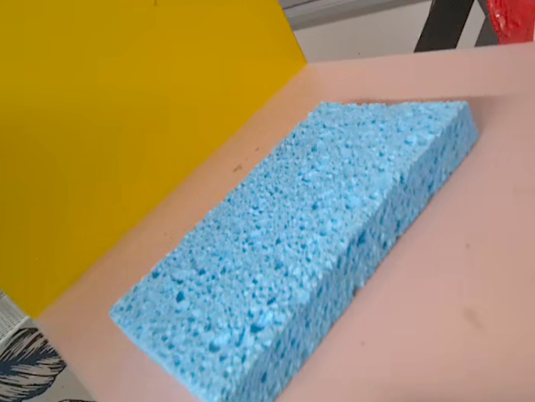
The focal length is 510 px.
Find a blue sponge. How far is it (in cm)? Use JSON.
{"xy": [243, 299], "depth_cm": 14.9}
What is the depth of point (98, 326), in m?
0.205
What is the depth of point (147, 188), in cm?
26.0
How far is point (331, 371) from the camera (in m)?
0.136
